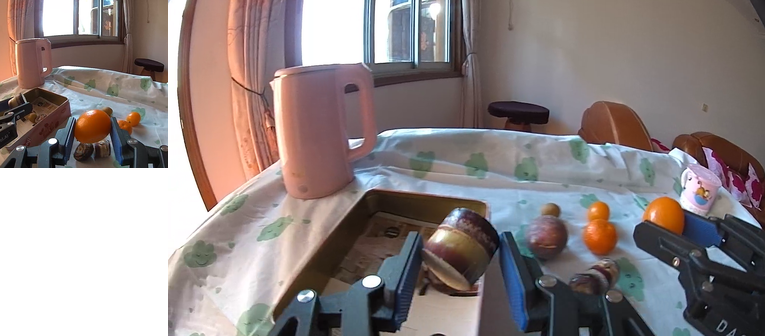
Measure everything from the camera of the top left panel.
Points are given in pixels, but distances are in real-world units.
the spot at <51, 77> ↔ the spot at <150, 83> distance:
43.6 cm
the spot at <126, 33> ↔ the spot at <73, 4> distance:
128.6 cm
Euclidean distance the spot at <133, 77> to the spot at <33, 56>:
41.1 cm
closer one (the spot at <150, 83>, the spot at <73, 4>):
the spot at <150, 83>
